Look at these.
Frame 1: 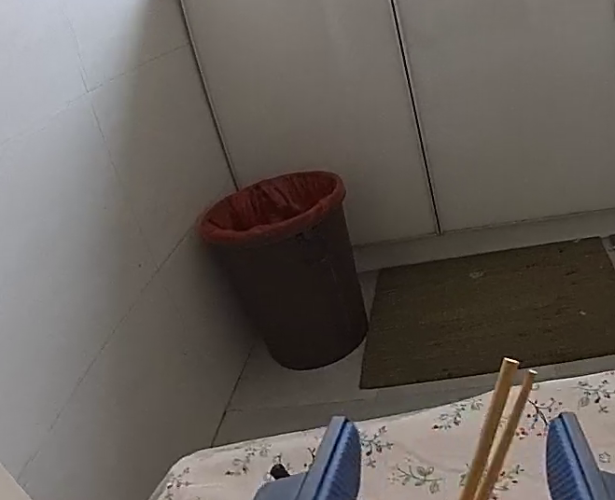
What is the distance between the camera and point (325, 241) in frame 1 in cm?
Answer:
roughly 95.4 centimeters
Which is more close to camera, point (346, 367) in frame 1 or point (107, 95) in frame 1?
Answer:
point (107, 95) in frame 1
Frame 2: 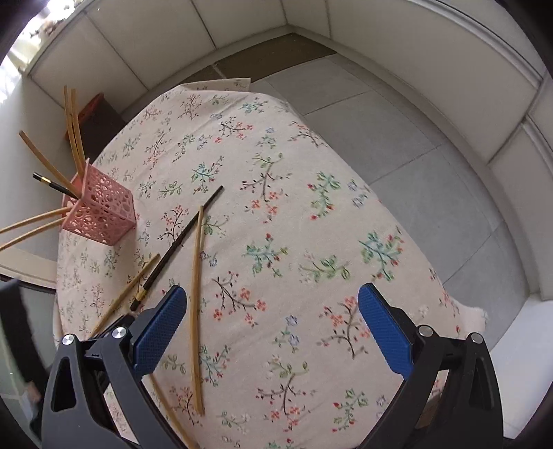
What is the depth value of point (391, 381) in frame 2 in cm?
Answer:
roughly 13.6 centimeters
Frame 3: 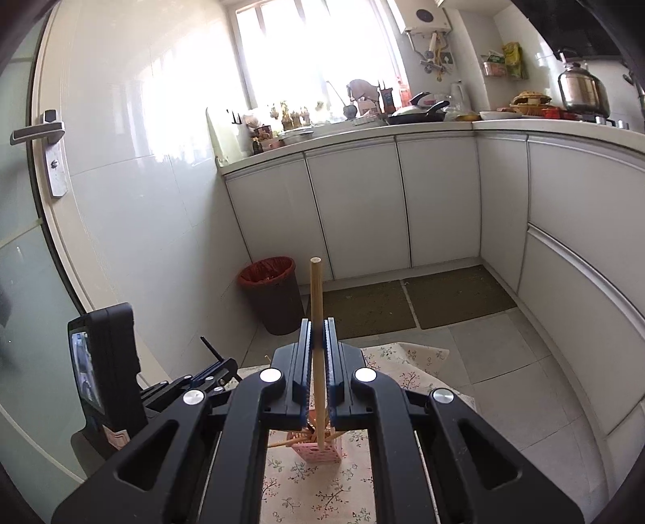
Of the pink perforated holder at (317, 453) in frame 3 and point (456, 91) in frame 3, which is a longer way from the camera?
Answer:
point (456, 91) in frame 3
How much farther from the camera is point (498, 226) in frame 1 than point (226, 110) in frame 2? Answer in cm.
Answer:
85.3 centimeters
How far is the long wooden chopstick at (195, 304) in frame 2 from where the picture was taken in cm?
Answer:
roughly 20.2 centimeters
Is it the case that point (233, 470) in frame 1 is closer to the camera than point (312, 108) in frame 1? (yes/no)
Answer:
yes
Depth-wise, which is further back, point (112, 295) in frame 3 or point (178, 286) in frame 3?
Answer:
point (178, 286) in frame 3
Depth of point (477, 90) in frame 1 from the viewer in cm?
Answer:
roughly 100.1 centimeters
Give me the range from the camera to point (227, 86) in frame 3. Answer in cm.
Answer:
roughly 113.6 centimeters
